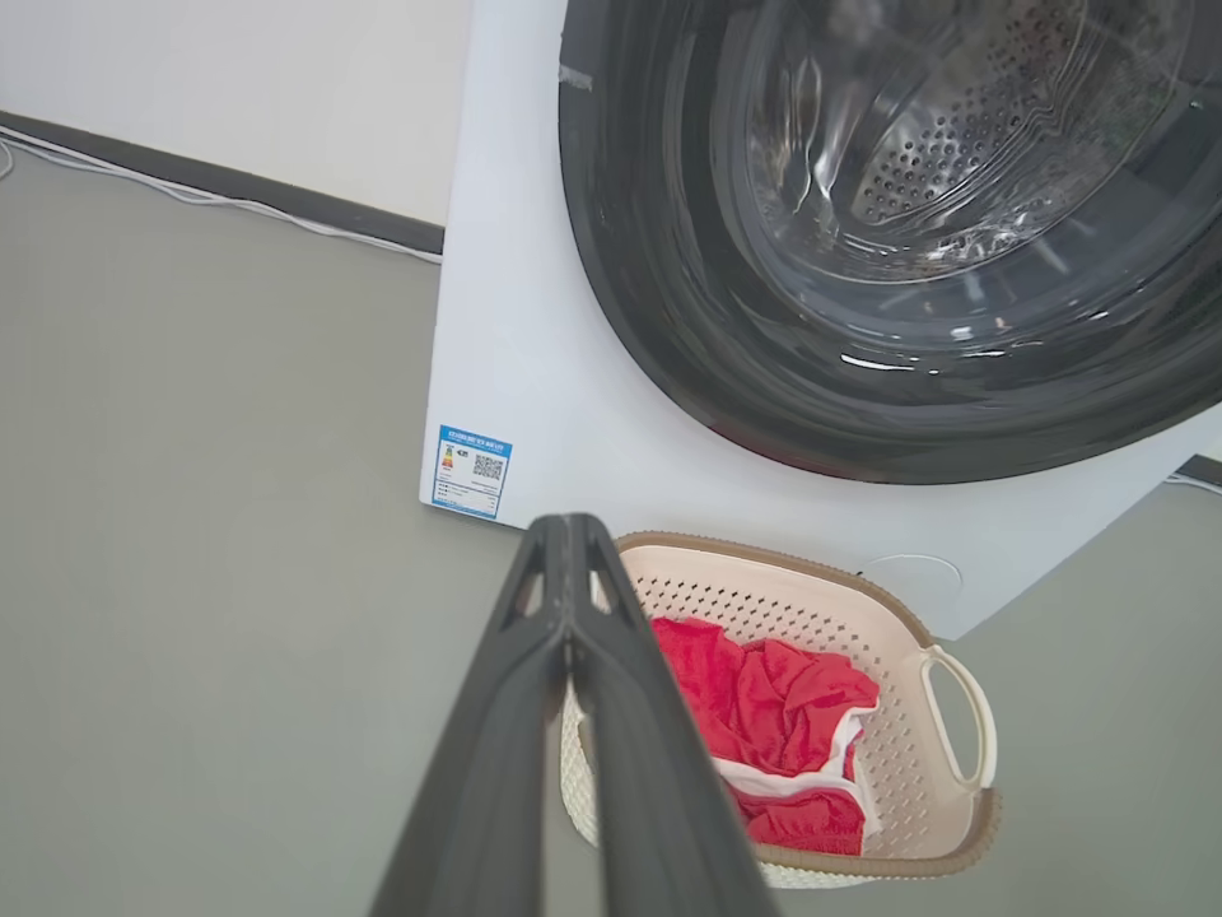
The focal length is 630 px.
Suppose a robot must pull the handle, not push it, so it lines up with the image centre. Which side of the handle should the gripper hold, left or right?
left
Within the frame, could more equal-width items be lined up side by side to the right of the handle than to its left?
no
